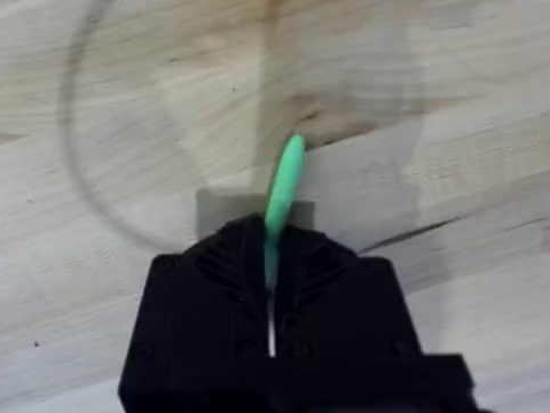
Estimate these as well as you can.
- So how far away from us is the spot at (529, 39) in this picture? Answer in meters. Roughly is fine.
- 0.18 m
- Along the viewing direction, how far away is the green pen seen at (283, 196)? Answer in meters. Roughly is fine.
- 0.19 m
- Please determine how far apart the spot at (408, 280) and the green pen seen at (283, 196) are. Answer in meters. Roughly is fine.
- 0.08 m
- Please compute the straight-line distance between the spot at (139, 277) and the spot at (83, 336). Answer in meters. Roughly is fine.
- 0.05 m
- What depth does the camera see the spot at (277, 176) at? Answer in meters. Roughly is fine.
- 0.19 m
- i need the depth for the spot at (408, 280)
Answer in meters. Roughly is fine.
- 0.22 m
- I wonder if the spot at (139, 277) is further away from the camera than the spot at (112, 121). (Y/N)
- Y
